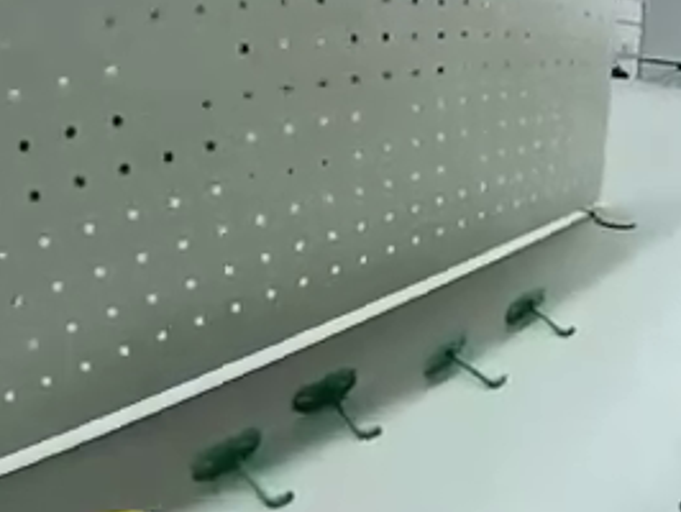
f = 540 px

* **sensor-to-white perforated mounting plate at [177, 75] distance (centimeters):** 27.2
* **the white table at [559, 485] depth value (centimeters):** 24.7
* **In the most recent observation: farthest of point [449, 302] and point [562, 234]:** point [562, 234]
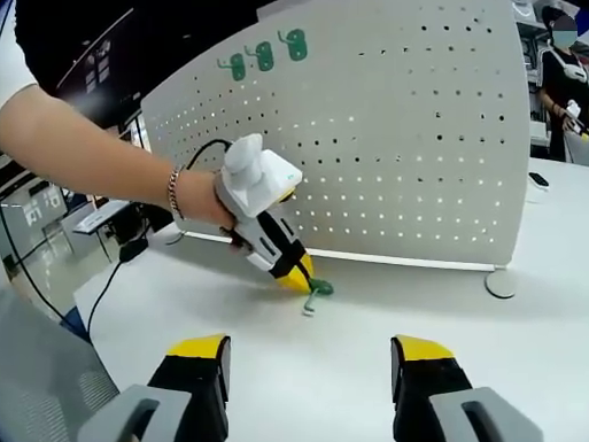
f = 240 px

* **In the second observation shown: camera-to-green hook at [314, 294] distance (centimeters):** 31.0
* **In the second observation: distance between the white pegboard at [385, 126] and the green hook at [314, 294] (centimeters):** 22.8
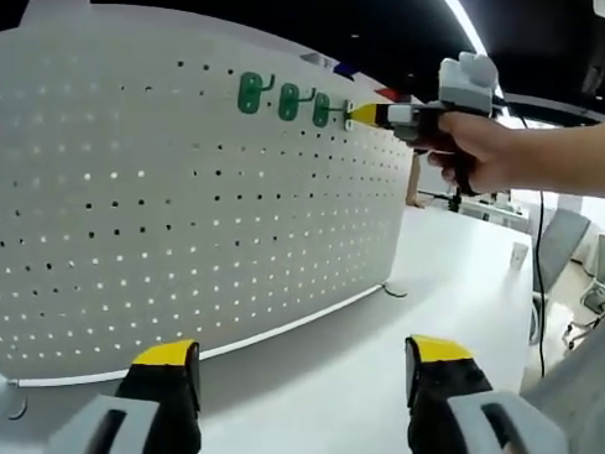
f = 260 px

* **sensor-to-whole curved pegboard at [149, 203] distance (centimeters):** 20.9
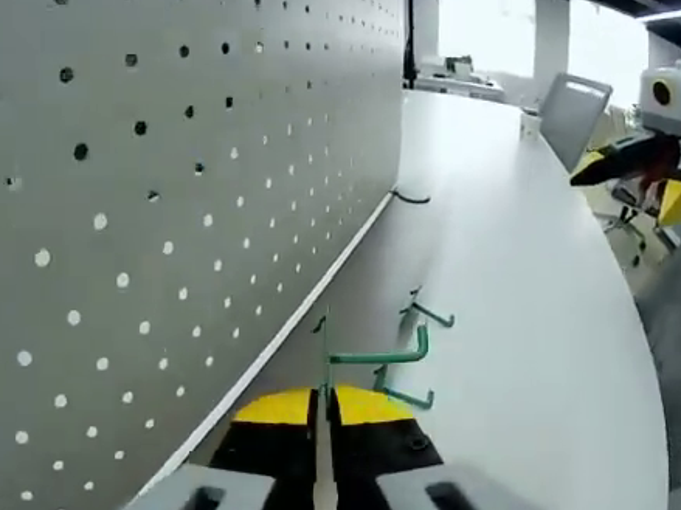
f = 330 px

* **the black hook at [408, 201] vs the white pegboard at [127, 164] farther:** black hook
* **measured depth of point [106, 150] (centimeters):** 8.6
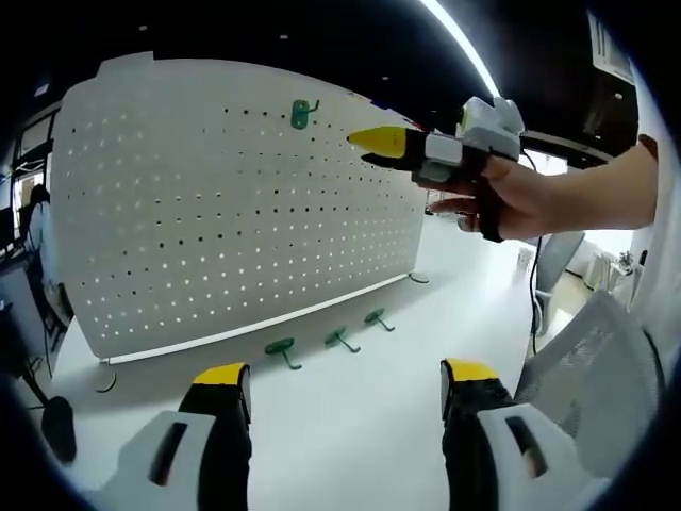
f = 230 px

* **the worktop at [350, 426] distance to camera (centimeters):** 18.9
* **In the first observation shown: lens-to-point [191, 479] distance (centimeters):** 27.4
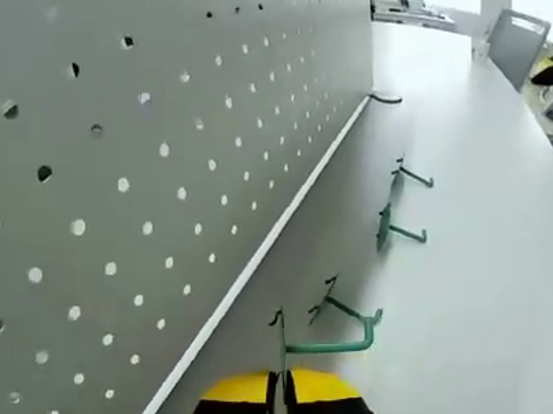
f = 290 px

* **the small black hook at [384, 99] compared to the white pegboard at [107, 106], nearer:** white pegboard
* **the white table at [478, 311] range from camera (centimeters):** 16.6
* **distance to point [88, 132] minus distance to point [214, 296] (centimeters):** -10.0
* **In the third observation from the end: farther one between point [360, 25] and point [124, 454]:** point [360, 25]
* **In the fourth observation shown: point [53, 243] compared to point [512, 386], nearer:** point [53, 243]
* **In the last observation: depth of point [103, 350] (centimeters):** 10.7
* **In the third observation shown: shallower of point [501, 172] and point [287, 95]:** point [501, 172]
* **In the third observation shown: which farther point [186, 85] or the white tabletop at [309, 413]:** white tabletop at [309, 413]
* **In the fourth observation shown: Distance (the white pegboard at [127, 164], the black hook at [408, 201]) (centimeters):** 40.7
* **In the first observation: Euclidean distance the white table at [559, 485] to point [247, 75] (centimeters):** 28.2
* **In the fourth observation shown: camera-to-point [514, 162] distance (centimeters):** 64.6
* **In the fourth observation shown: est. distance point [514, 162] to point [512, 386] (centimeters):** 59.3
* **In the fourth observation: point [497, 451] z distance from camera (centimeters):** 16.9
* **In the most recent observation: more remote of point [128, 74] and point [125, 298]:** point [125, 298]
